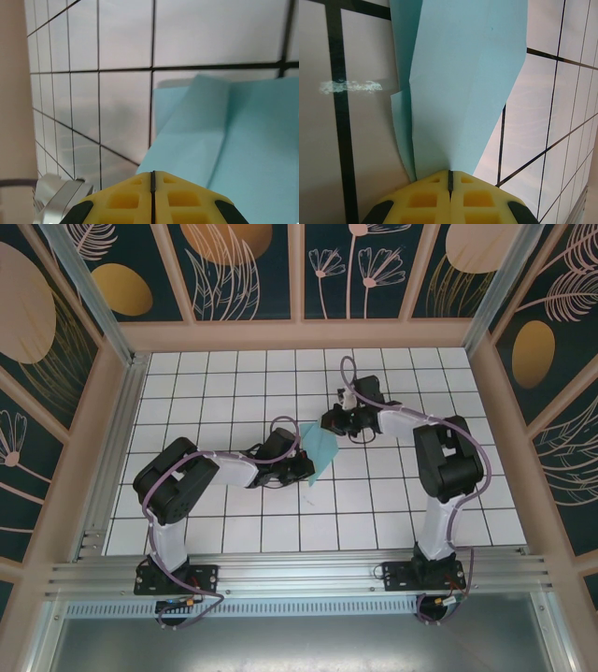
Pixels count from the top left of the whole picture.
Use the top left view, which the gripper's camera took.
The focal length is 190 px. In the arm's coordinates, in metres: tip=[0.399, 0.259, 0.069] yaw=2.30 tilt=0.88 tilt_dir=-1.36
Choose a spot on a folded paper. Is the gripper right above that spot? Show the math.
Folded paper: pixel (252, 140)
Spot straight below the gripper: (211, 156)
Error right in the picture ≈ 0.027 m
Error up in the picture ≈ 0.015 m
Picture right, in the arm's axes = (cos(yaw), sin(yaw)) = (cos(2.30), sin(2.30)) = (-0.666, 0.746)
Picture up, in the arm's axes = (-sin(yaw), cos(yaw)) = (-0.746, -0.666)
Move = error right · picture right + error up · picture up = 0.027 · (-0.666, 0.746) + 0.015 · (-0.746, -0.666) = (-0.029, 0.010) m
New position = tip + move = (0.399, 0.259) + (-0.029, 0.010) = (0.370, 0.269) m
Distance to move = √((-0.029)² + 0.010²) = 0.031 m
Lined up (within 0.02 m)? 0.031 ≥ 0.02, so no
